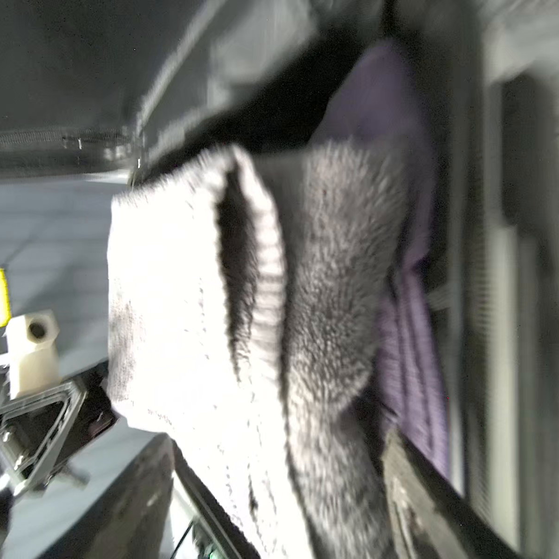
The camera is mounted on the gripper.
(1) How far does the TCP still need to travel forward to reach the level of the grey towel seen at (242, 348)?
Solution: 3.3 cm.
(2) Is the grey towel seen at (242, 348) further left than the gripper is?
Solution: Yes.
